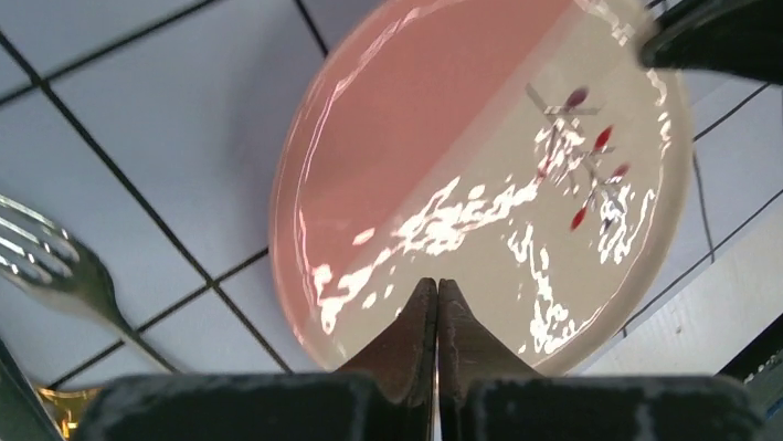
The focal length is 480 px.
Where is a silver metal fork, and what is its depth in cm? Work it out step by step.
Pixel: (50, 263)
Endpoints: (51, 306), (87, 247)
Span in pixels = √((87 - 51)² + (306 - 247)²) = 69 px
Actual span ≈ 2.3 cm
Depth = focal length · actual span / span in pixels = 480 · 2.3 / 69 = 16.0 cm
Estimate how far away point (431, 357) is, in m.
0.085
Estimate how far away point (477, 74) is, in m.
0.189
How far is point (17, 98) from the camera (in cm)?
14.1
